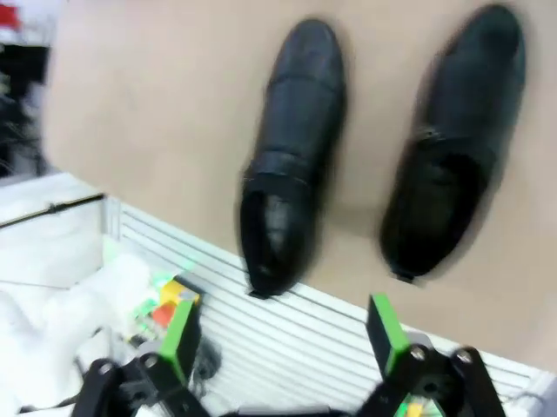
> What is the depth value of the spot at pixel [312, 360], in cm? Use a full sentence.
The spot at pixel [312, 360] lies at roughly 57.3 cm from the camera.
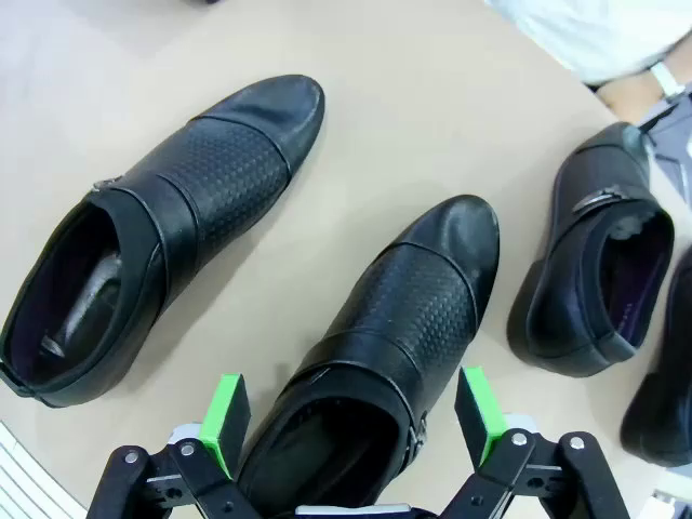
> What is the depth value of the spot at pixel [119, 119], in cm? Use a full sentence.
The spot at pixel [119, 119] lies at roughly 25.9 cm from the camera.
